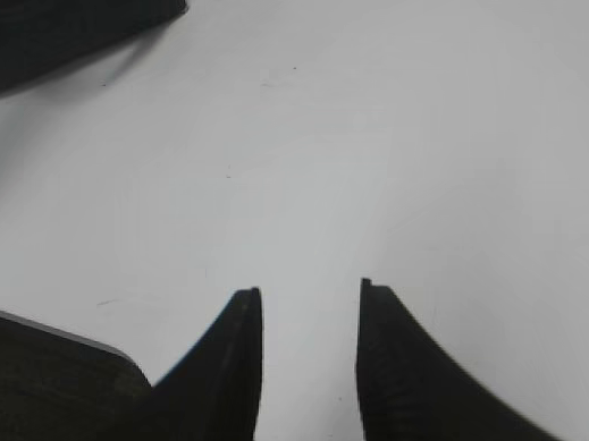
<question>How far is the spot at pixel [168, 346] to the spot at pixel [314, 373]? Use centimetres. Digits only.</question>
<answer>9.1</answer>
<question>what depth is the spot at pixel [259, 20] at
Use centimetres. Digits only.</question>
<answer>51.6</answer>
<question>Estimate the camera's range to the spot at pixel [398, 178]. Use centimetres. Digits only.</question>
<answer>41.0</answer>
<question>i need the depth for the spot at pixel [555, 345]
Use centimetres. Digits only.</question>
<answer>33.6</answer>
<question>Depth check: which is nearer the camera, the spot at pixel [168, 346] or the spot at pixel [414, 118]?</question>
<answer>spot at pixel [168, 346]</answer>
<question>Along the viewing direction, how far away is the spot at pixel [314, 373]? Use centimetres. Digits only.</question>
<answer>33.1</answer>
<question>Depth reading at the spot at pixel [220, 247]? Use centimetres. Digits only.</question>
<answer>38.2</answer>
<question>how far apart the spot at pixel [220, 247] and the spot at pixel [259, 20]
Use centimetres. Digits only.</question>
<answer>24.4</answer>
